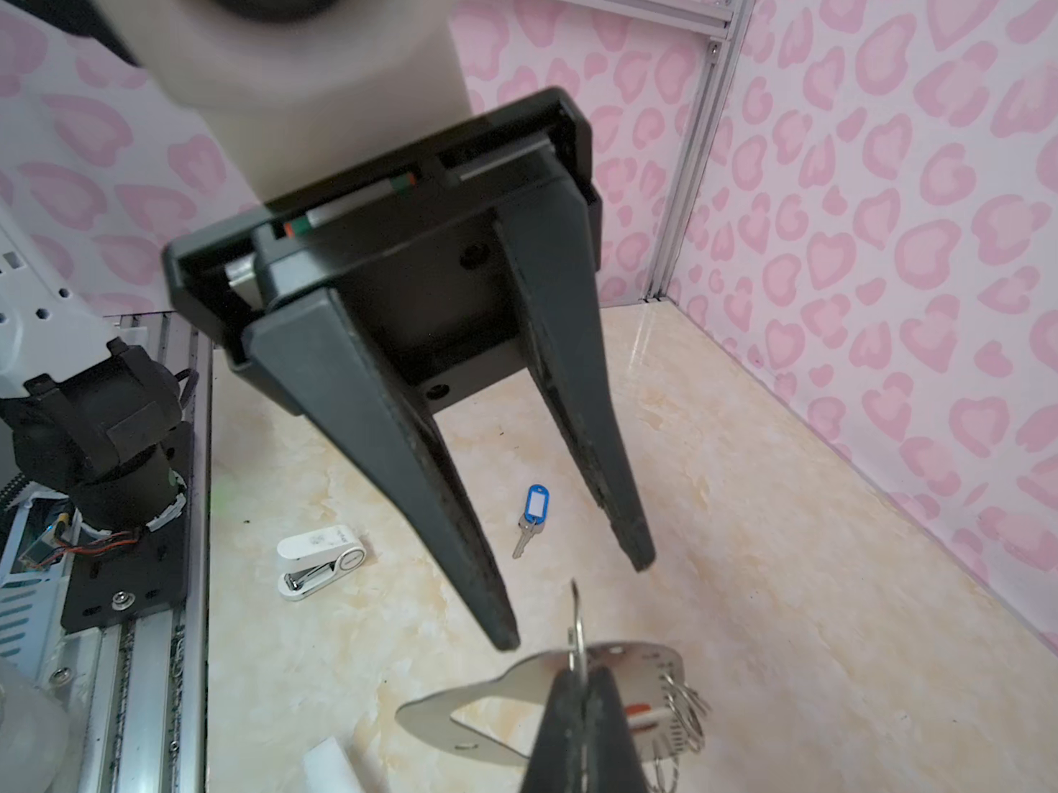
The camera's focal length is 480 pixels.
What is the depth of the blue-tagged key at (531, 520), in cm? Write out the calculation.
Physical span ≈ 7.5 cm
Opposite edges: (520, 556), (543, 485)
Span in pixels = sqrt((543 - 520)^2 + (556 - 485)^2) = 75 px
Distance = focal length * physical span / span in pixels = 480 * 7.5 / 75 = 48.0 cm
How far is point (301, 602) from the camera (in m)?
0.39
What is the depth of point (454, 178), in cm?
10.9
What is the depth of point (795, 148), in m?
0.68
